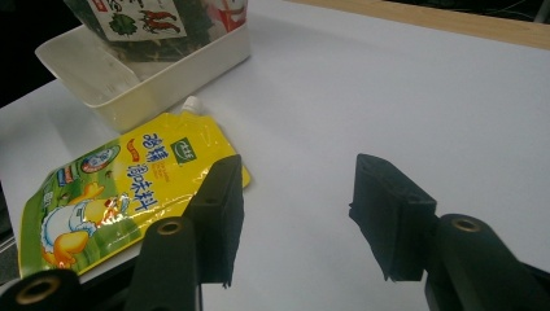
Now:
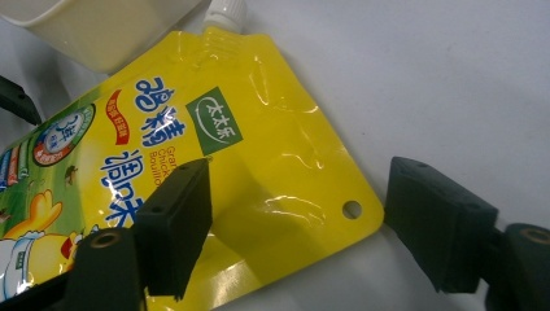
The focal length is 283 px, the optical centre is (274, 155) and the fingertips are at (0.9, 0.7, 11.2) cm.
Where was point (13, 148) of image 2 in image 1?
[65, 167]
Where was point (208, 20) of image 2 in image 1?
[183, 108]
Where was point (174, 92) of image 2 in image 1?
[163, 140]
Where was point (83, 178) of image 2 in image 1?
[116, 174]
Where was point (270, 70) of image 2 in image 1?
[211, 131]
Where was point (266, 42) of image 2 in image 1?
[210, 119]
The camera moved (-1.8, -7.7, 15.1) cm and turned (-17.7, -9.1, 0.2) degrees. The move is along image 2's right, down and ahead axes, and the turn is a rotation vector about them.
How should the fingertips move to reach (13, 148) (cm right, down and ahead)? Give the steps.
In image 1: (65, 167)
Lens distortion: small
With the camera's turn undone = (65, 167) rotated by (17.7, 9.1, -0.2) degrees = (122, 81)
Disparity in x = 122 - 13 = 109 px
Pixels from centre = 122 - 274 = -152 px
Depth = (focal length * move right - pixels from centre * move ahead) / disparity = (283 * (-1.8) - (-152) * 15.1) / 109 = (-509.4 - (-2295.2)) / 109 = 1785.8 / 109 = 16.4 cm
Right of the camera ≈ -15.3 cm
Down from the camera ≈ -0.4 cm
Offset = (right, down, depth) - fingertips = (-15.3, -0.4, 16.4) - (0.9, 0.7, 11.2) = (-16.2, -1.1, 5.2) cm
If I closed now, would that point be between the fingertips? no
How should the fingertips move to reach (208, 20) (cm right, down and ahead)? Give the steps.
In image 1: (183, 108)
Lens distortion: small
With the camera's turn undone = (183, 108) rotated by (17.7, 9.1, -0.2) degrees = (224, 14)
Disparity in x = 224 - 208 = 16 px
Pixels from centre = 224 - 274 = -50 px
Depth = (focal length * move right - pixels from centre * move ahead) / disparity = (283 * (-1.8) - (-50) * 15.1) / 16 = (-509.4 - (-755)) / 16 = 245.6 / 16 = 15.3 cm
Right of the camera = (x - centre x) * depth / focal length = (208 - 274) * 15.3 / 283 = -3.6 cm
Down from the camera = (y - centre y) * depth / focal length = (20 - 155) * 15.3 / 283 = -7.3 cm
Offset = (right, down, depth) - fingertips = (-3.6, -7.3, 15.3) - (0.9, 0.7, 11.2) = (-4.5, -8.0, 4.1) cm
If I closed now, would that point be between the fingertips? no
